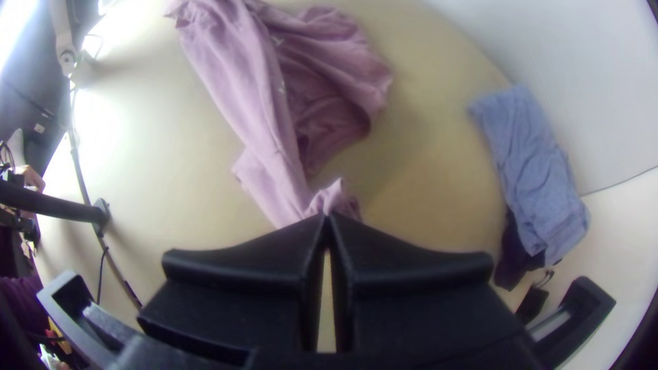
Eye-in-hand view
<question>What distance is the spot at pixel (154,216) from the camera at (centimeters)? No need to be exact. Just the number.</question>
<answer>25</answer>
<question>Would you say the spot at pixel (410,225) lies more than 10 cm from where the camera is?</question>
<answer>yes</answer>
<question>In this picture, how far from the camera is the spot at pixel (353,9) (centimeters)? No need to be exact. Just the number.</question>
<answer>38</answer>
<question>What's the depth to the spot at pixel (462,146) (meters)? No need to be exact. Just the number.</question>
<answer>0.32</answer>
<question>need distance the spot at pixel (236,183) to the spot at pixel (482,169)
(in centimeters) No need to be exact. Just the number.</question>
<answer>35</answer>
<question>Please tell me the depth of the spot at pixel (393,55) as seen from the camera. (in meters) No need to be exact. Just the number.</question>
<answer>0.35</answer>
